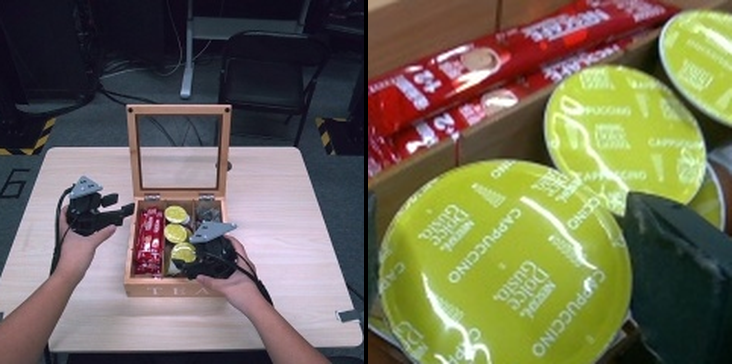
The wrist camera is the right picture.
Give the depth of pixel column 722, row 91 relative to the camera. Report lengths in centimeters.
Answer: 16.7 cm
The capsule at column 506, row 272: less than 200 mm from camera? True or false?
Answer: true
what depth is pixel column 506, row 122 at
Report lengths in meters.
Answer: 0.150 m
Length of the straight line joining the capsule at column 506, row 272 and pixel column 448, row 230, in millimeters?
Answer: 14 mm
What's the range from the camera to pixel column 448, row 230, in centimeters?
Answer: 9.0 cm
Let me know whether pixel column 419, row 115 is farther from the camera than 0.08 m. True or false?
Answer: true
